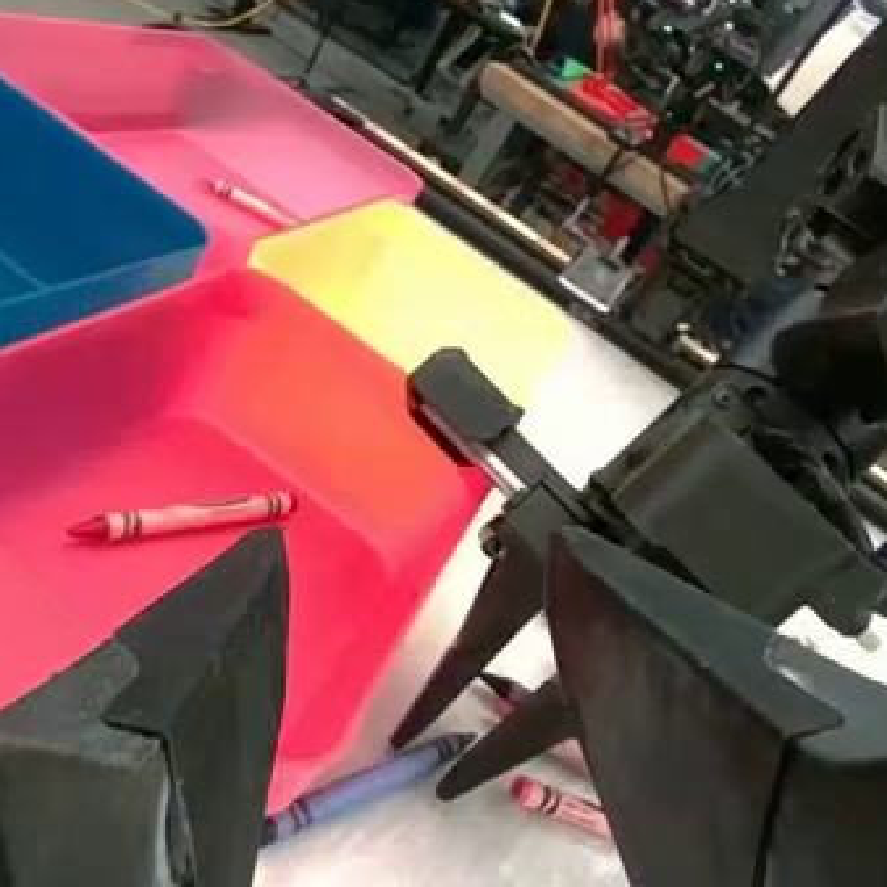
lateral gap from the jaws to the pink-red crayon at (124, 523) = 82 millimetres to the left
pre-approach TCP alignment for the dark blue crayon at (350, 793) = 7 millimetres to the left and 131 millimetres down
fingertip-to-yellow tray at (387, 271) distance = 436 millimetres
fingertip plane to the pink-red crayon at (124, 523) = 160 millimetres
forward reach from the fingertips to the dark blue crayon at (350, 793) = 100 millimetres
